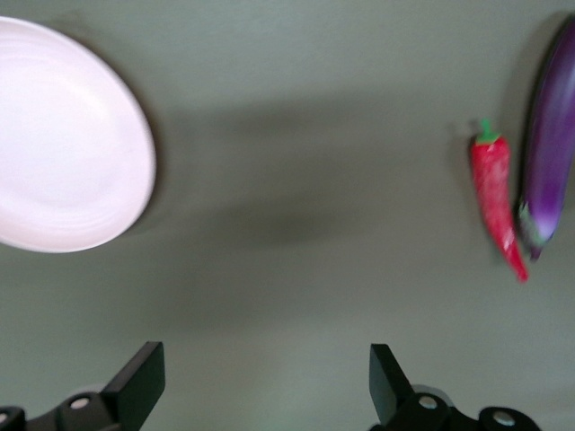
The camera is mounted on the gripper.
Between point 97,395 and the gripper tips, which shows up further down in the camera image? In the camera image, point 97,395 appears further down.
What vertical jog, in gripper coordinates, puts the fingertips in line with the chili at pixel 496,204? Shift 6.1 cm up.
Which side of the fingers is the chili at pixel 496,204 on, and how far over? 22.2 cm right, approximately.
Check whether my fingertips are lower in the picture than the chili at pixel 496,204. Yep.
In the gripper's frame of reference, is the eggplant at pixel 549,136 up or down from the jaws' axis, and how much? Go 12.6 cm up.
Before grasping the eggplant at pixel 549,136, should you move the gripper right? Yep
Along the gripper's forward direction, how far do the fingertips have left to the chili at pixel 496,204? About 19.8 cm, forward only.
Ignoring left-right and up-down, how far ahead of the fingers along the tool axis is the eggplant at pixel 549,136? About 17.1 cm.
